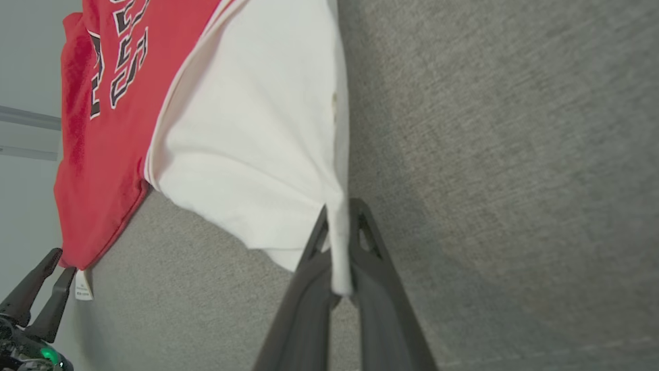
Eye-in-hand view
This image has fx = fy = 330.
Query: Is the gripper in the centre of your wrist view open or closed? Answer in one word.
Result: Closed
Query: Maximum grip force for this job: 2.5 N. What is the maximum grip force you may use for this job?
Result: 2.5 N
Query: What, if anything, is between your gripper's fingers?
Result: A piece of white fabric is between my gripper's fingers.
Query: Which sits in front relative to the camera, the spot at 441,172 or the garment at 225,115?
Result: spot at 441,172
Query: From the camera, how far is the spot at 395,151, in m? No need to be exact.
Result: 0.11
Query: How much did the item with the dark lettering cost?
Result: Can't tell from the photo.
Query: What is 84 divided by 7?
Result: 84 divided by 7 is 12.
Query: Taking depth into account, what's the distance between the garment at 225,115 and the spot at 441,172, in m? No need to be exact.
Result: 0.10
